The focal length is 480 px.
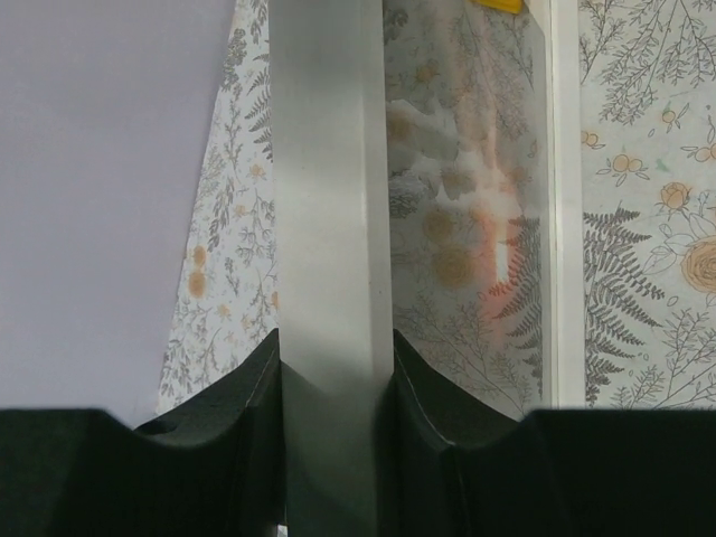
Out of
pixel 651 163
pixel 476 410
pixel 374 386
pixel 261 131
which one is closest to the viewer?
pixel 476 410

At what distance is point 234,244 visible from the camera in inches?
25.07

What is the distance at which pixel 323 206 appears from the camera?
0.346ft

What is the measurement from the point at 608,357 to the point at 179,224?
0.56 meters

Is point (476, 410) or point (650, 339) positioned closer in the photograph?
point (476, 410)

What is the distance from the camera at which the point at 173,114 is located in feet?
2.04

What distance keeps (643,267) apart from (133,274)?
0.59m

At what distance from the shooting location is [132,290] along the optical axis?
0.66 metres

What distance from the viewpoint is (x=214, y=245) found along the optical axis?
0.66 metres

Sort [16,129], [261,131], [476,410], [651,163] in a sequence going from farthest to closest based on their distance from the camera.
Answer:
[261,131] > [16,129] > [651,163] > [476,410]

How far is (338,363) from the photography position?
0.343 ft

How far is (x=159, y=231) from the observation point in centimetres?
66.0

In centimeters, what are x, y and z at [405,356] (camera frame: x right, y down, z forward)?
(1.1, 2.1, 11.3)

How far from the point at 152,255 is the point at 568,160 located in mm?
536

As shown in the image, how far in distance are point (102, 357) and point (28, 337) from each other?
0.356 ft

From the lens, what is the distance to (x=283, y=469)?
0.10 meters

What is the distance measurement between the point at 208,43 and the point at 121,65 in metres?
0.13

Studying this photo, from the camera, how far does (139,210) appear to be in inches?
24.61

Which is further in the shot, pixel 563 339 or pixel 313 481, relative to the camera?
pixel 563 339

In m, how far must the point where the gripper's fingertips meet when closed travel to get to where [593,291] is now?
0.30

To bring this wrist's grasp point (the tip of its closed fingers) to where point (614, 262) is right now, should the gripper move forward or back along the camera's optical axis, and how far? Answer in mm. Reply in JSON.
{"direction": "forward", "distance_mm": 227}

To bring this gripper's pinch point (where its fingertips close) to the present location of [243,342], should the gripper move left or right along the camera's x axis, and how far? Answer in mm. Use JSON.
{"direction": "left", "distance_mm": 146}

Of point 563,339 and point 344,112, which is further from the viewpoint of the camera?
point 563,339

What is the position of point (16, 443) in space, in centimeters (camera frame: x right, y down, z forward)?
(-2.3, 1.2, 3.2)

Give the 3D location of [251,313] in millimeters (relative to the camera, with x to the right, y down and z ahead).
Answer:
(-139, 59, 621)

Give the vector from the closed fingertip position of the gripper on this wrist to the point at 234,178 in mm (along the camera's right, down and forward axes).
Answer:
(-158, -139, 484)

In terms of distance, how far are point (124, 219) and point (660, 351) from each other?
59.9 cm
